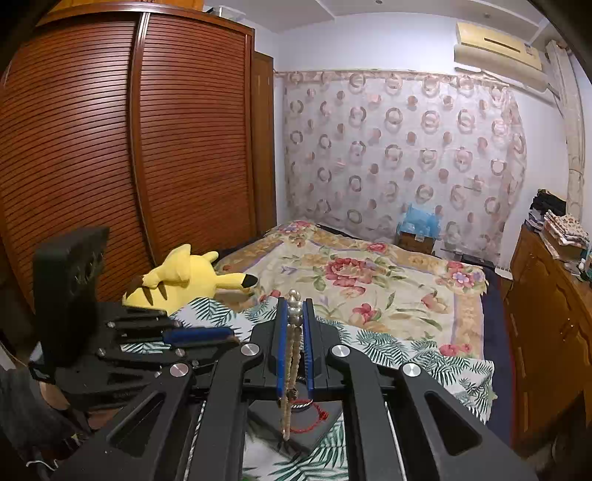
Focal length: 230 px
(1) How far do you reckon the spot at x=477, y=296 is from the spot at x=201, y=243 in centimeters?
Solution: Roughly 149.3cm in a straight line.
(2) Range to the spot at x=109, y=211 in centimeters?
Solution: About 70.8cm from the camera.
(3) I'd like to know which is nearer the camera: the spot at x=199, y=355 or the spot at x=354, y=154.
Solution: The spot at x=199, y=355.
